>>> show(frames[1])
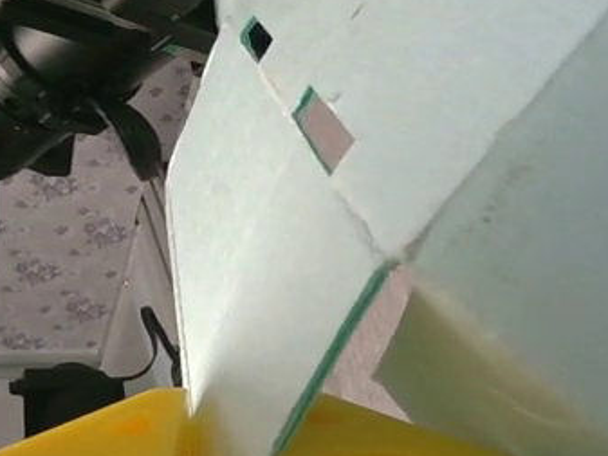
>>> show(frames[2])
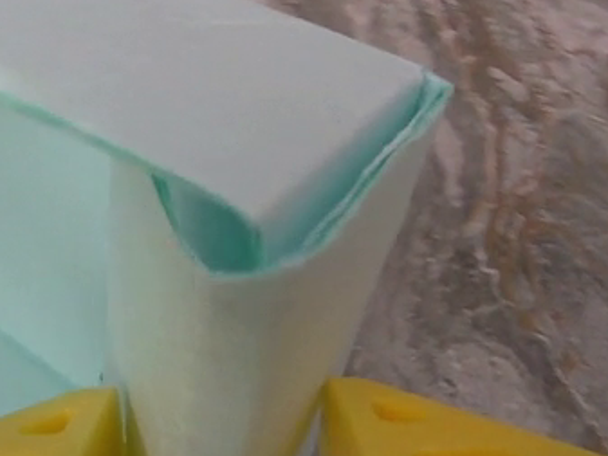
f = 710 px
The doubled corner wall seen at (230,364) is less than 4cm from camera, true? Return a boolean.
false
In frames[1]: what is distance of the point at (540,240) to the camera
6.8cm
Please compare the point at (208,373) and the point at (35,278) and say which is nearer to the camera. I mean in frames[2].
the point at (208,373)
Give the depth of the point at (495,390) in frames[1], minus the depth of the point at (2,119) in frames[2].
-5.8cm
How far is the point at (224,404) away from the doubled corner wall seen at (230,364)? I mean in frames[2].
0.6cm
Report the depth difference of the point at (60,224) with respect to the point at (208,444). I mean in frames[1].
64.2cm
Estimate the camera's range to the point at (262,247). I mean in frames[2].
6.5cm
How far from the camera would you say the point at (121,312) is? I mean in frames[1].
79.0cm
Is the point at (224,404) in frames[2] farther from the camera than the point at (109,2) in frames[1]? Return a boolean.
false
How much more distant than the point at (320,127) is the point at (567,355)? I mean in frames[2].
14.6cm
